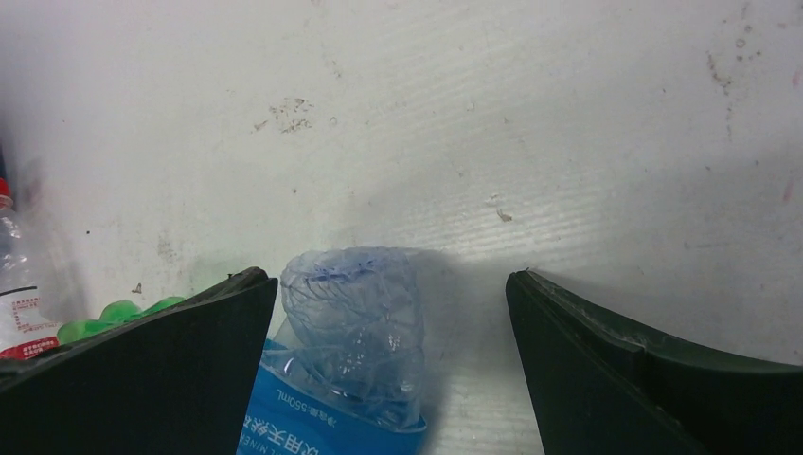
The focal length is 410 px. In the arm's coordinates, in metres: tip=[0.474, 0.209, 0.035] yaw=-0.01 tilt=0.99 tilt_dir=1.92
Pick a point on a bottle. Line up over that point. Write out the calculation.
Bottle: pixel (28, 331)
Going straight down, the gripper lands at: (393, 276)
Error right in the picture ≈ -0.258 m
Error up in the picture ≈ -0.045 m
Picture right, in the arm's axes = (cos(yaw), sin(yaw)) = (cos(-0.01), sin(-0.01)) = (1.000, -0.010)
Picture up, in the arm's axes = (-sin(yaw), cos(yaw)) = (0.010, 1.000)
Move = error right × picture right + error up × picture up = -0.258 × (1.000, -0.010) + (-0.045) × (0.010, 1.000) = (-0.258, -0.042) m
Goal = tip + move = (0.474, 0.209) + (-0.258, -0.042) = (0.216, 0.167) m
Length of the move = √((-0.258)² + (-0.042)²) = 0.261 m
Lined up to begin with (within 0.02 m)? 0.261 ≥ 0.02, so no
